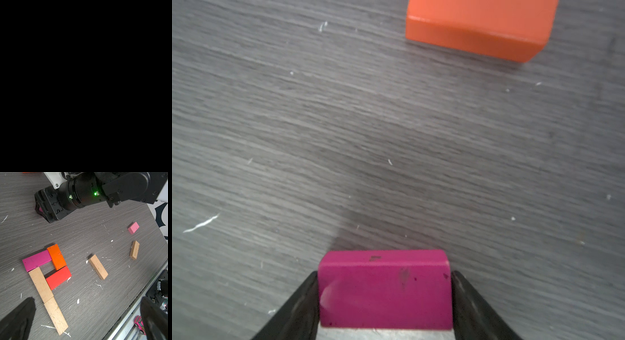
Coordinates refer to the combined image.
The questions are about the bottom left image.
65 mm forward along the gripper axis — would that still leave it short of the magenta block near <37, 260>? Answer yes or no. yes
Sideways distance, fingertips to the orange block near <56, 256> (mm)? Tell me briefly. That's 74 mm left.
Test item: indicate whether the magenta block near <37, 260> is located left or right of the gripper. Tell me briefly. From what I can see, left.
